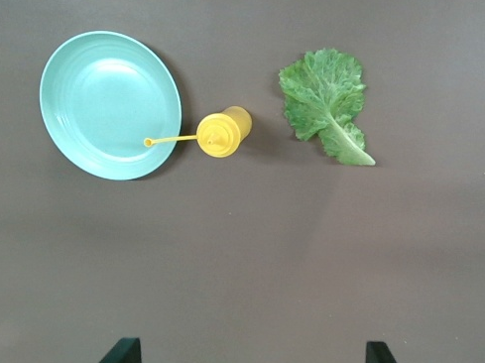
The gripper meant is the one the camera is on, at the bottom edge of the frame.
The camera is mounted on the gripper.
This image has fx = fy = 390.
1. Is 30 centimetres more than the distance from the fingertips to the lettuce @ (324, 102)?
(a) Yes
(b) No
(b) No
